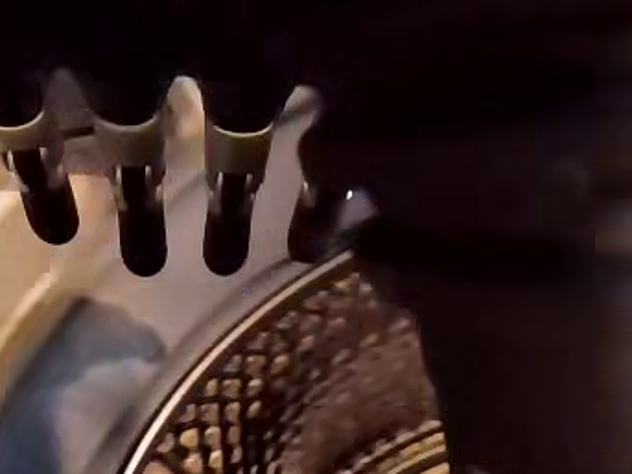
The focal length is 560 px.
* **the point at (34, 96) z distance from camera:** 4 in
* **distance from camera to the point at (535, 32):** 2 in
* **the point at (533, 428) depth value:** 3 in
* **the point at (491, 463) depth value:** 3 in
